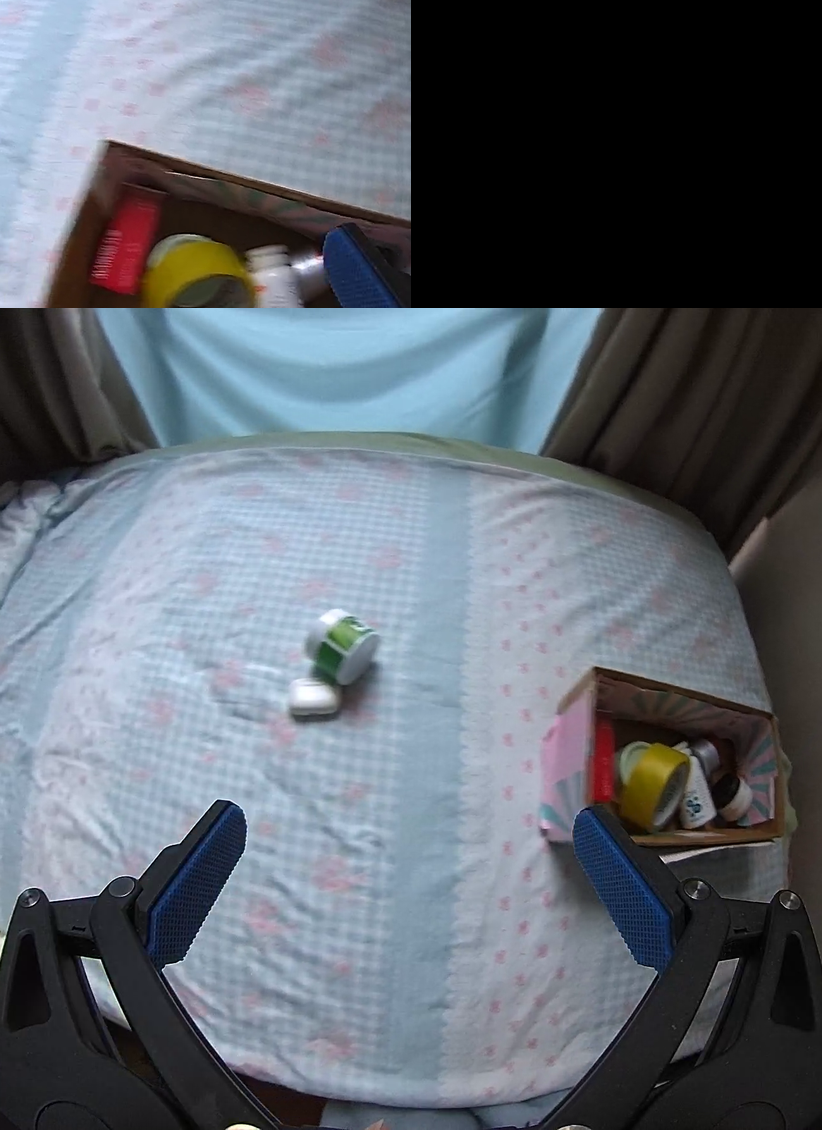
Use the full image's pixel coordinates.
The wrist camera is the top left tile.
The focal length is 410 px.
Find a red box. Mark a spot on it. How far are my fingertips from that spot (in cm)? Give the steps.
Where the fingertips would meet: pixel (150, 222), depth ~ 12.9 cm
Red box: pixel (126, 250), depth ~ 36.8 cm
Ahead = object depth - fingertip depth = 36.8 - 12.9 = 23.9 cm
Right of the fingertips ~ -2.1 cm
Down from the fingertips ~ 9.6 cm
Distance = sqrt(ahead**2 + right**2 + down**2) = sqrt(23.9**2 + (-2.1)**2 + 9.6**2) = 25.8 cm
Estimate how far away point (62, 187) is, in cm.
45.1
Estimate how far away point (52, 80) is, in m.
0.511
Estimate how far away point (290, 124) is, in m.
0.438
